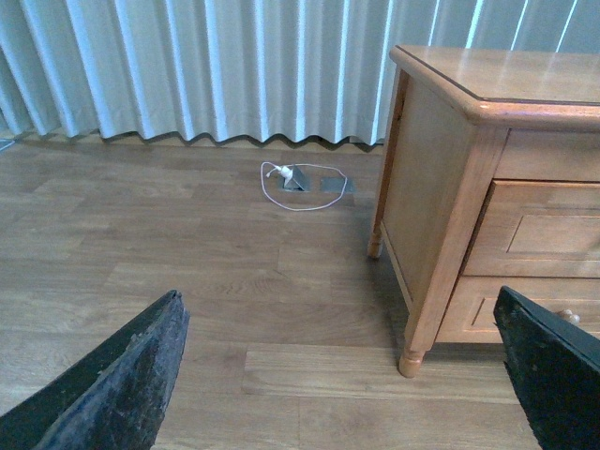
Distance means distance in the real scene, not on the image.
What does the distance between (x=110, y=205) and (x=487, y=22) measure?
141.5 cm

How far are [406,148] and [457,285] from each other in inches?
11.21

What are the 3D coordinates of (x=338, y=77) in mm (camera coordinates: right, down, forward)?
(154, -605, 1476)

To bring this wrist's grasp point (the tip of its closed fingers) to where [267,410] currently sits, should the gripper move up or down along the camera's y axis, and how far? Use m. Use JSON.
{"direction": "down", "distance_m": 0.286}

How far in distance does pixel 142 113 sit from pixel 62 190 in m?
0.475

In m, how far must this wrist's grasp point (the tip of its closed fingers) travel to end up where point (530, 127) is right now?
0.401

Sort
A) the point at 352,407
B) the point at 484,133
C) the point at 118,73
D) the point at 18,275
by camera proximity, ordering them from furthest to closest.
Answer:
the point at 118,73
the point at 18,275
the point at 352,407
the point at 484,133

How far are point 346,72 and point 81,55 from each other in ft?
3.340

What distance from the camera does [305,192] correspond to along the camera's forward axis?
51.21 inches

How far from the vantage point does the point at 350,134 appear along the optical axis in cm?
167.1

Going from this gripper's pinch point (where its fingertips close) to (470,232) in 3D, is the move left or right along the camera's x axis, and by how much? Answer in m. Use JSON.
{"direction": "right", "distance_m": 0.214}

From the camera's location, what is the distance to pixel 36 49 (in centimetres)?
142.3

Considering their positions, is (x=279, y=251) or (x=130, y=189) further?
(x=130, y=189)

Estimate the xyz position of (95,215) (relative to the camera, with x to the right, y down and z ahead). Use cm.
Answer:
(-62.4, -4.6, 113.2)

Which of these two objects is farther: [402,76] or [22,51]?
[22,51]

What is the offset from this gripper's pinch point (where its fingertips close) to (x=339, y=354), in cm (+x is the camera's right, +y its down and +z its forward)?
(7.0, 22.5, 63.6)

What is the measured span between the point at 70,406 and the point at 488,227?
1.677 feet

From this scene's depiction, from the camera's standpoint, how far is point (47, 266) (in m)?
0.933

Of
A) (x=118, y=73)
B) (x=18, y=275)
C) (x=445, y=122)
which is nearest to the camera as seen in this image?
(x=445, y=122)

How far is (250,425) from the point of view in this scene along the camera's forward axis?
614mm

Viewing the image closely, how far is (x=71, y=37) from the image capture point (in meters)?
1.400

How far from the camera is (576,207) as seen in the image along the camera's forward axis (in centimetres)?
47.2

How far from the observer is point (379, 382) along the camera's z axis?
0.686 metres

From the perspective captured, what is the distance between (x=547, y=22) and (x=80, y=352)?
166.3 cm

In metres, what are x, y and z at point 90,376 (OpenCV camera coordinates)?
(-0.038, 0.027, 0.068)

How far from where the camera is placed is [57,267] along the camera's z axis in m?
0.934

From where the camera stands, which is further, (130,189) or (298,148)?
(298,148)
